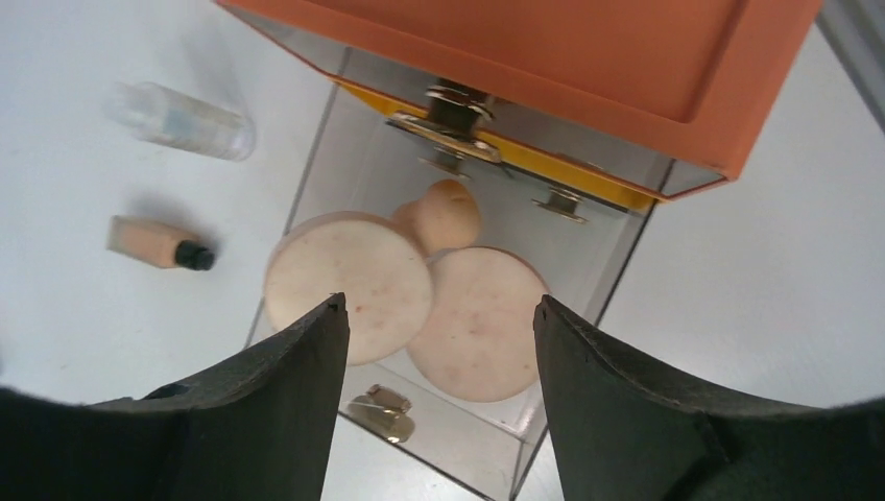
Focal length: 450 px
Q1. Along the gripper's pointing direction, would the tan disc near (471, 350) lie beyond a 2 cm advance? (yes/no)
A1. yes

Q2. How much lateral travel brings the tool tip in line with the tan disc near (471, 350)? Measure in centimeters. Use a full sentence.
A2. Relative to the jaws, the side-to-side position of the tan disc near (471, 350) is 1.6 cm to the right.

